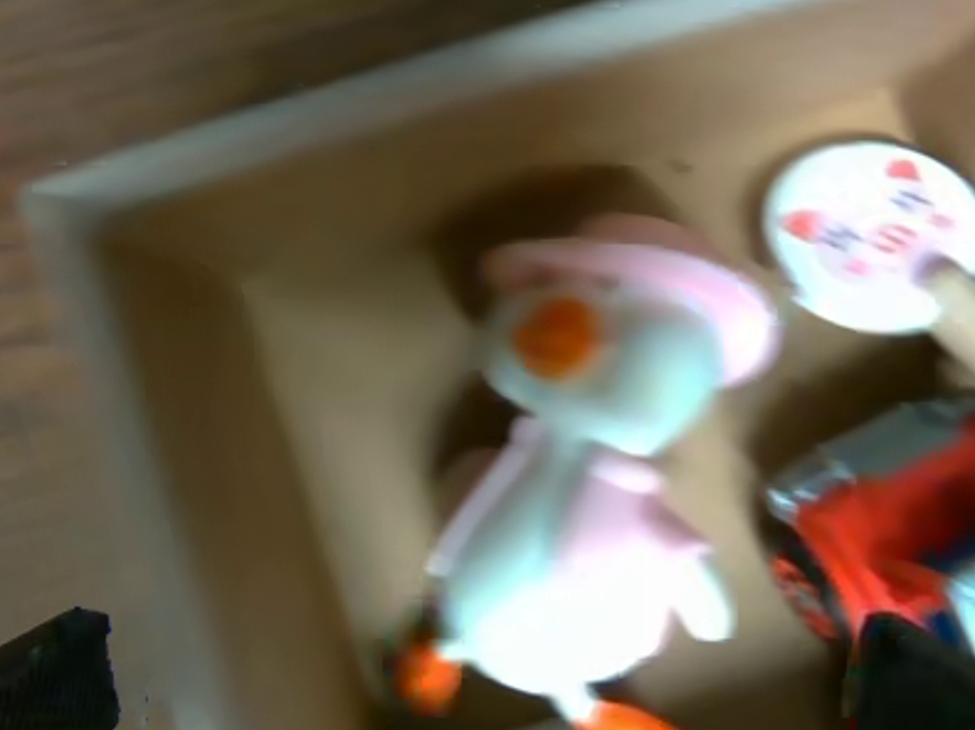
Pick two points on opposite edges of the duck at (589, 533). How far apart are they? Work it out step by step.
Physical size ≈ 10.6 cm
Endpoints: (553, 706), (657, 219)
Size in pixels = √((657 − 553)² + (706 − 219)²) = 498 px
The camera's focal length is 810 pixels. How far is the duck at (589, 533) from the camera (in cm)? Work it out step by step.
Distance from the camera = focal length × physical size / size in pixels = 810 × 10.6 / 498 = 17.2 cm
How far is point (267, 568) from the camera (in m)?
0.15
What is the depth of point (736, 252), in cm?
20.8
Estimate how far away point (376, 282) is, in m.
0.21
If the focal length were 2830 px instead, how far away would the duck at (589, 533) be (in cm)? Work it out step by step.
Distance from the camera = focal length × physical size / size in pixels = 2830 × 10.6 / 498 = 60.2 cm
